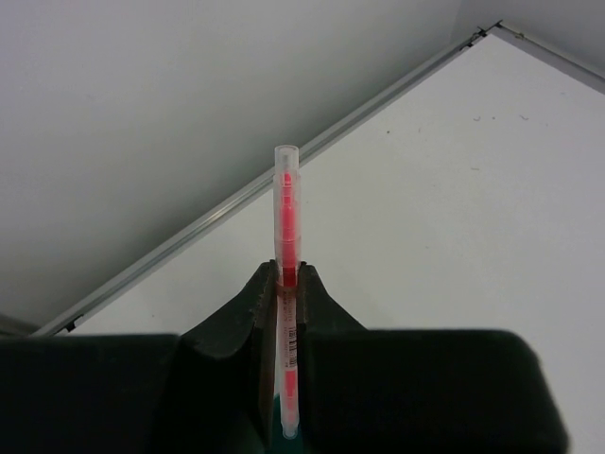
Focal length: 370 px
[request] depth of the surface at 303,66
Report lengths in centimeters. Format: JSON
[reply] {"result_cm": 45.4}
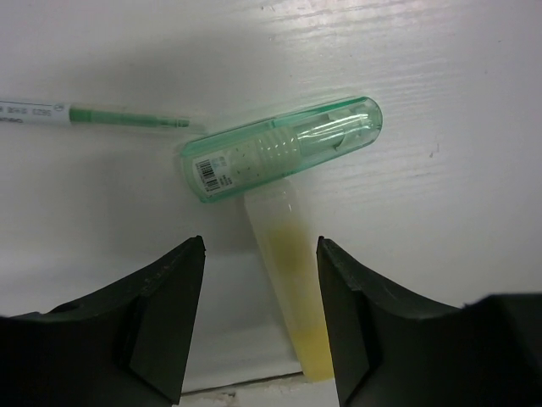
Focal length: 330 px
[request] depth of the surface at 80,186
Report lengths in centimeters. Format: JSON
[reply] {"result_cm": 14.6}
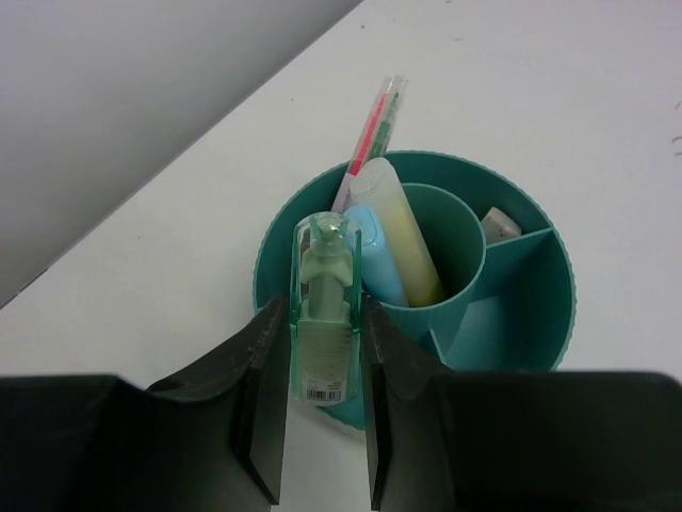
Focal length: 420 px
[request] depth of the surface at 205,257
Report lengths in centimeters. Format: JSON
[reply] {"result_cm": 32.3}
